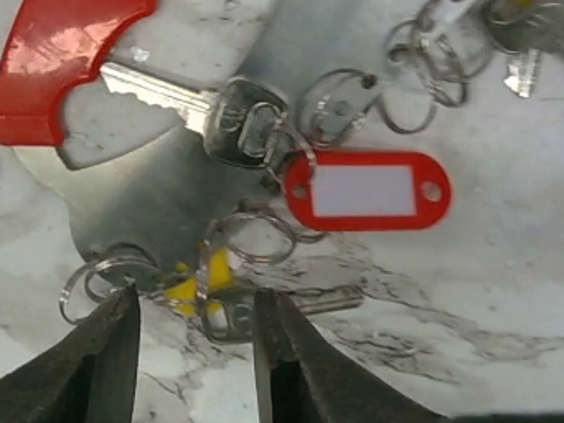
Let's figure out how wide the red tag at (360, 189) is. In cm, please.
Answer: 2.2
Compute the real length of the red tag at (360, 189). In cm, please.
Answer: 4.8
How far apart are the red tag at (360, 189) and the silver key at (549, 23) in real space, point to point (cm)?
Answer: 6.3
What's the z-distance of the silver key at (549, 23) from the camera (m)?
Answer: 0.162
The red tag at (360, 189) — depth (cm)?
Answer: 18.3
